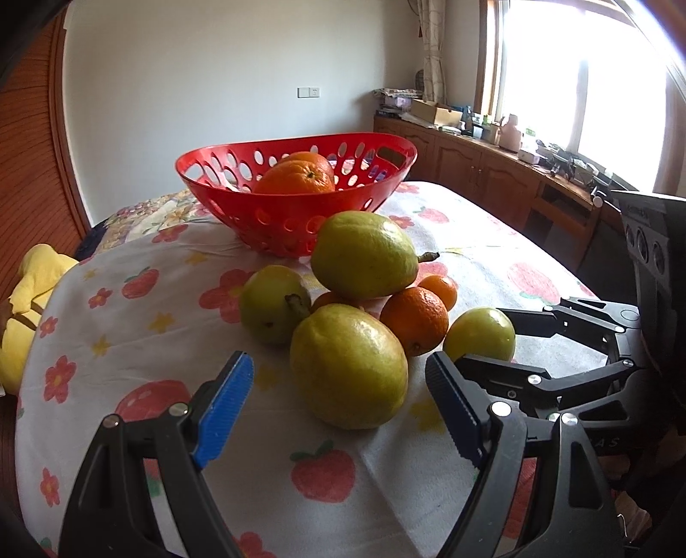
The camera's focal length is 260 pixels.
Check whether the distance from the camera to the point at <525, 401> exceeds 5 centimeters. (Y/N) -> Y
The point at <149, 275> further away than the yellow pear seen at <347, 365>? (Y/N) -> Y
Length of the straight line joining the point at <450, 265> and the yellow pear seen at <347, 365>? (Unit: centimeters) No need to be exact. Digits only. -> 20
